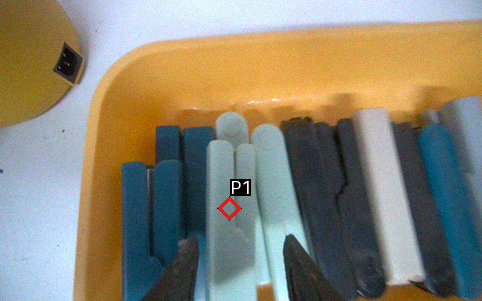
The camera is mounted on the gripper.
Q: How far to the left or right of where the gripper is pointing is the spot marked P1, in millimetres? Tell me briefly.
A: Just about 8 mm left.
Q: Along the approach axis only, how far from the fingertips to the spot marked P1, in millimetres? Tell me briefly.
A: Roughly 26 mm.
